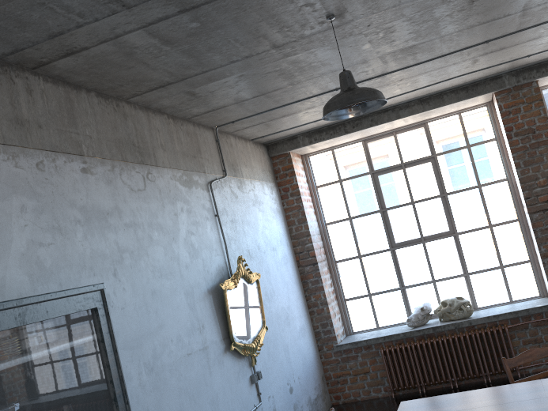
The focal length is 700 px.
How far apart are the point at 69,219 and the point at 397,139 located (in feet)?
22.3

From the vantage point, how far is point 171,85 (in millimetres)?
6122

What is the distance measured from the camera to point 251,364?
295 inches

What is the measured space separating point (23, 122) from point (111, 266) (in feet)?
4.18

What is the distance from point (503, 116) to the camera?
376 inches

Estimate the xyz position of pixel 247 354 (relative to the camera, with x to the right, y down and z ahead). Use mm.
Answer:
(-280, 1540, 7263)

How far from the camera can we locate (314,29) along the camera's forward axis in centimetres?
558

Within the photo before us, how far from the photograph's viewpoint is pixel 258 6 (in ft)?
15.7

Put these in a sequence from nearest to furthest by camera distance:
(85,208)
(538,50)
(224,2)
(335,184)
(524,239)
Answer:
(224,2), (85,208), (538,50), (524,239), (335,184)

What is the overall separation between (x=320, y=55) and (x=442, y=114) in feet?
14.7

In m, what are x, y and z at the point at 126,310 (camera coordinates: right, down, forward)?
(-1.12, 0.80, 5.27)

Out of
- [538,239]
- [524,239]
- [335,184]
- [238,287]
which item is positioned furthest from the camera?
[335,184]

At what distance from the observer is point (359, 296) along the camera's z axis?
1083 cm

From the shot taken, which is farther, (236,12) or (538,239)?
(538,239)

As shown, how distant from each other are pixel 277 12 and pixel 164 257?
7.84 ft

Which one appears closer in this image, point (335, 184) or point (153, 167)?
point (153, 167)

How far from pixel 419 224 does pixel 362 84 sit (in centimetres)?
330

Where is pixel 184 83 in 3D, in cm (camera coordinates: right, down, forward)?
(-79, -108, 615)

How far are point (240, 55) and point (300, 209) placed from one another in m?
4.78

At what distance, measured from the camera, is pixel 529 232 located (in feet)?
33.1

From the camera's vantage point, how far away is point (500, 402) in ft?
16.1

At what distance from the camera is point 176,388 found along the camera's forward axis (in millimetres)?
5741

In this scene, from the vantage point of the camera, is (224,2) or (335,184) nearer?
(224,2)
